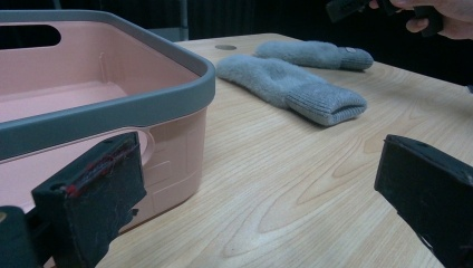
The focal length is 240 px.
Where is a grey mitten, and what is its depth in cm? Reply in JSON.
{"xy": [288, 86], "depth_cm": 30.9}
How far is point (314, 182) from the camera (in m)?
0.20
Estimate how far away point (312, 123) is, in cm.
28.3
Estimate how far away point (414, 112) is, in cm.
33.1
